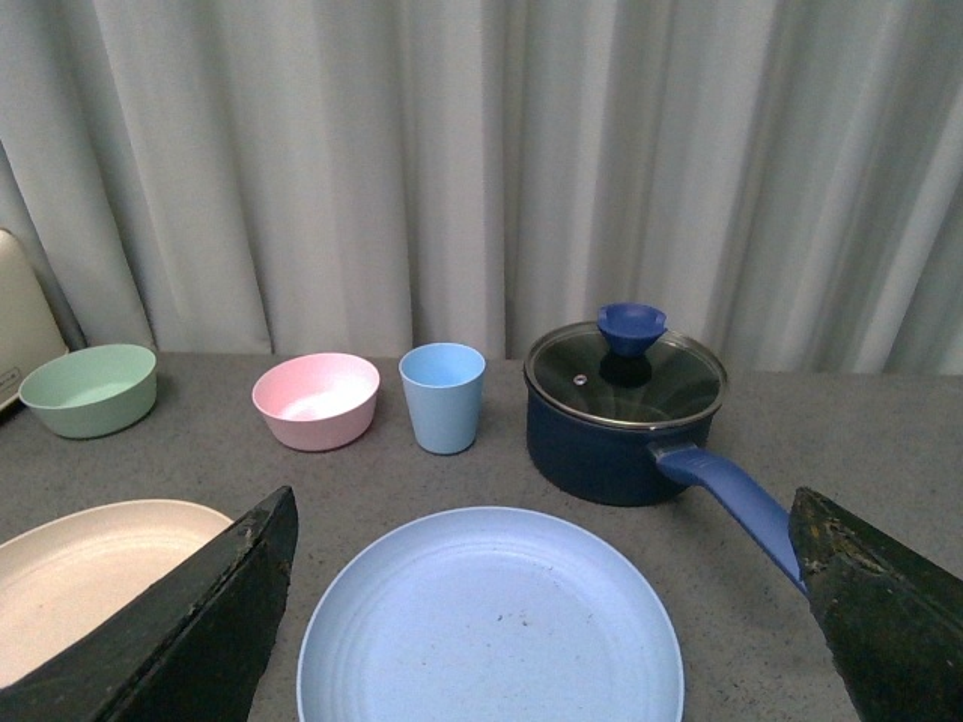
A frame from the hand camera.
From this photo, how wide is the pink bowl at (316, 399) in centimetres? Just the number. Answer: 11.4
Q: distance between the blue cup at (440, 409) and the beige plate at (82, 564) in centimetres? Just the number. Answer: 29.3
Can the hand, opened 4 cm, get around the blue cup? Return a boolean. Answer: False
